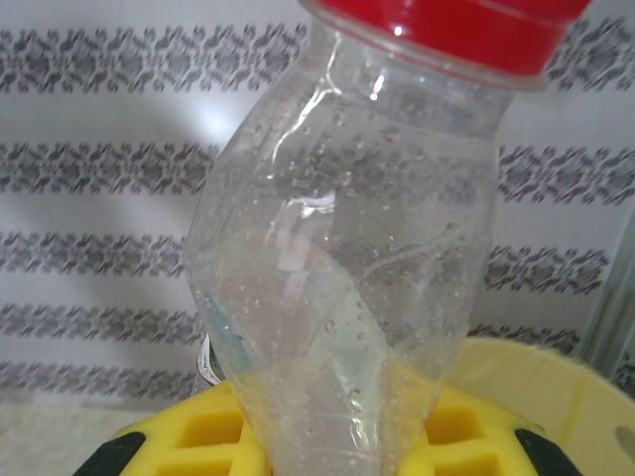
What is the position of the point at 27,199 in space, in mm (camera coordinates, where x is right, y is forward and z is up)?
(-424, 564, 62)

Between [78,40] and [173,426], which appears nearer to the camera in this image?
[173,426]

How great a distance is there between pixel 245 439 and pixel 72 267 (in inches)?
26.09

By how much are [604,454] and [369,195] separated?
0.372 m

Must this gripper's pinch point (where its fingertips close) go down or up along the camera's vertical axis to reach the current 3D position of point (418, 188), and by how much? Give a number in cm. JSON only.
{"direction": "up", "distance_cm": 9.5}

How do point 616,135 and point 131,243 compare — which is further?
point 131,243

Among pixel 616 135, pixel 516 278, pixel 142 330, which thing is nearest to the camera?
pixel 616 135

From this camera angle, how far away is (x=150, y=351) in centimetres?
67.5

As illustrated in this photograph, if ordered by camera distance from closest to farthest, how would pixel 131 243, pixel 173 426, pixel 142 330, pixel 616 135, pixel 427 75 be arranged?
pixel 173 426, pixel 427 75, pixel 616 135, pixel 131 243, pixel 142 330

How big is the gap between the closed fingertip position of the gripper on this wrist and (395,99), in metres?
0.375

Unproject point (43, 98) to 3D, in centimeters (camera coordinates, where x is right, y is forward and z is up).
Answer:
(-35.4, 49.7, 18.5)

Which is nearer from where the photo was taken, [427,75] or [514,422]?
[514,422]

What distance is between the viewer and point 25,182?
552 mm

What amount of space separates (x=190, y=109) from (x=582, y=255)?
0.549 metres

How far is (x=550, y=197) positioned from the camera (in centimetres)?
49.1

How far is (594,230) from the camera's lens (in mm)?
504

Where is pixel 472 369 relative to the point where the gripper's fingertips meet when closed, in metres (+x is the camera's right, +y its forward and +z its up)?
(0.191, 0.387, -0.122)

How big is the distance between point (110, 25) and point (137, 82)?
0.066 meters

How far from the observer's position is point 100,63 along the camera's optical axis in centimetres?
47.3

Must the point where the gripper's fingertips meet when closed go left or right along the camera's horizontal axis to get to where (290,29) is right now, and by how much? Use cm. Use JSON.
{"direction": "left", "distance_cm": 3.2}

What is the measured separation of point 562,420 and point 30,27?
2.565 ft

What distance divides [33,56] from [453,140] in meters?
0.518

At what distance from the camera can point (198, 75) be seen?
469 mm

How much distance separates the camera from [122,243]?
58.3 cm

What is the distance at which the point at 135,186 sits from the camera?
0.540 m

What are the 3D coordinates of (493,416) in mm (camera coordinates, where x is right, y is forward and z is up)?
(30, 66, -30)

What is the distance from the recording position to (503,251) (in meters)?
0.532
